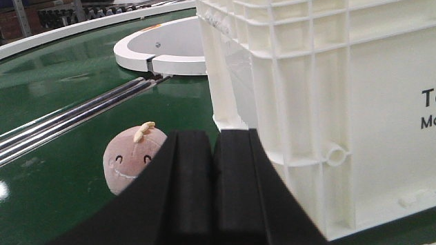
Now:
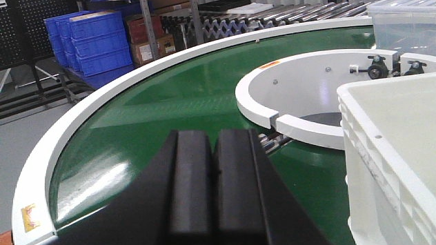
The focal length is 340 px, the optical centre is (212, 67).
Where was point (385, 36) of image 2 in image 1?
out of view
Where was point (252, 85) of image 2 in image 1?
[132, 43]
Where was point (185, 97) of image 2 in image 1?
[59, 63]
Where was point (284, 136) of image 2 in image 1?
[161, 76]
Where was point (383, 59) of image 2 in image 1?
hidden
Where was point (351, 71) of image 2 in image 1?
hidden
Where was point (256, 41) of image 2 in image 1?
[141, 18]
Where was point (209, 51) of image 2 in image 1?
[92, 28]
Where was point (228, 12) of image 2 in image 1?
[114, 2]
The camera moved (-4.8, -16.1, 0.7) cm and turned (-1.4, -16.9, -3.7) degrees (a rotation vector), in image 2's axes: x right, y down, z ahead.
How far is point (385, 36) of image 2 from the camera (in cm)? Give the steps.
Match in image 1: out of view, so can't triangulate
Depth by eye: about 119.3 cm
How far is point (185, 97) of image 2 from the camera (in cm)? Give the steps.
Match in image 1: (59, 63)
Lens distortion: small
Without the rotation = (59, 63) rotated by (1.4, 16.9, 3.7) degrees = (169, 49)
Parallax in y = 49 - 97 = -48 px
Pixels from centre = 49 - 67 = -18 px
Depth = (focal length * move down - pixels from centre * move ahead) / parallax = (340 * (-16.1) - (-18) * 0.7) / (-48) = (-5474 - (-12.6)) / (-48) = -5461.4 / (-48) = 113.8 cm
